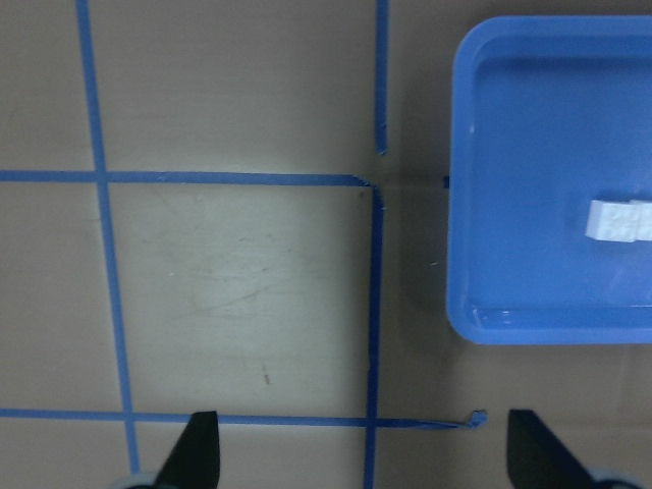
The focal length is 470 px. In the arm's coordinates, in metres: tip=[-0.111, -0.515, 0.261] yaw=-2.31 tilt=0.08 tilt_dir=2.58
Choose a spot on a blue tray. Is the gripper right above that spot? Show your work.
Blue tray: pixel (553, 91)
Where the gripper would land: (340, 254)
Gap right in the image ≈ 0.179 m
Gap up in the image ≈ 0.135 m
Image right, in the arm's axes = (cos(yaw), sin(yaw)) = (cos(-2.31), sin(-2.31)) = (-0.674, -0.739)
Image up, in the arm's axes = (-sin(yaw), cos(yaw)) = (0.739, -0.674)
Move = gap right × image right + gap up × image up = 0.179 × (-0.674, -0.739) + 0.135 × (0.739, -0.674) = (-0.021, -0.223) m
Goal = tip + move = (-0.111, -0.515) + (-0.021, -0.223) = (-0.132, -0.738) m
Distance to move = √((-0.021)² + (-0.223)²) = 0.224 m
Lined up (within 0.02 m)? 0.224 ≥ 0.02, so no
